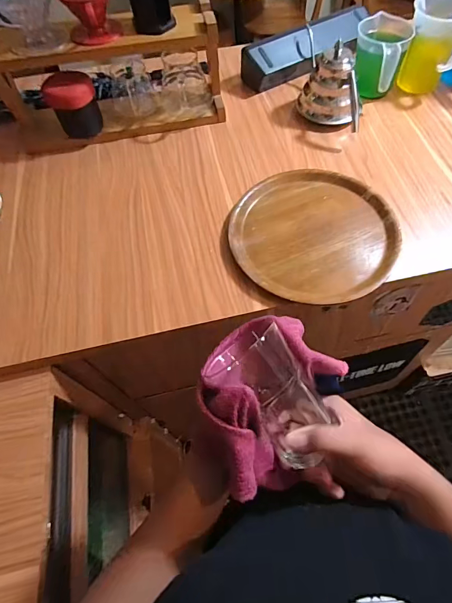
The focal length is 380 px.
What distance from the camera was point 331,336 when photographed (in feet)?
2.553

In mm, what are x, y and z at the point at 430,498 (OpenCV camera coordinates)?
(192, 184, 362)

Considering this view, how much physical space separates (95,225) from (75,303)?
16.4 centimetres

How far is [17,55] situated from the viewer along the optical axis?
653 millimetres

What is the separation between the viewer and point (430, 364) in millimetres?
1191

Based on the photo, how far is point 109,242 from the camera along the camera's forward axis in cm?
68.6

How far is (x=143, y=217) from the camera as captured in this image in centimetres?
71.0

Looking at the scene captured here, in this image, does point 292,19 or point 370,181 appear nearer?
point 370,181

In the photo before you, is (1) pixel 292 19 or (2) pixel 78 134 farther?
(1) pixel 292 19

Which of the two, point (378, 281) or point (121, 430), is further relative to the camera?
point (121, 430)

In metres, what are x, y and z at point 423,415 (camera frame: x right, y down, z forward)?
(0.713, 0.406, 1.365)

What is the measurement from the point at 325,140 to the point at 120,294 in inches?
20.64

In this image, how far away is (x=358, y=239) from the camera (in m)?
0.644

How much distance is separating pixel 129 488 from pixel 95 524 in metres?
0.092

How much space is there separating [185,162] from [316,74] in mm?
326

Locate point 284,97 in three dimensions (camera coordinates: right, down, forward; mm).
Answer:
(138, -479, 841)

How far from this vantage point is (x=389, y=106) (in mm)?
806

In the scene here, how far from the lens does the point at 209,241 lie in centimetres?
67.2

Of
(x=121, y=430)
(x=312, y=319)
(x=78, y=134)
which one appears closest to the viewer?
(x=312, y=319)

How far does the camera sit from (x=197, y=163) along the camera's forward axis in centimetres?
76.8

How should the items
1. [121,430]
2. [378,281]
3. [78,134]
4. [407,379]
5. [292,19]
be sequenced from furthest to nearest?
[292,19] > [407,379] > [121,430] > [78,134] > [378,281]

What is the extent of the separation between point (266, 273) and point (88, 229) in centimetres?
34.4

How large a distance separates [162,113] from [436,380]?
1174 mm
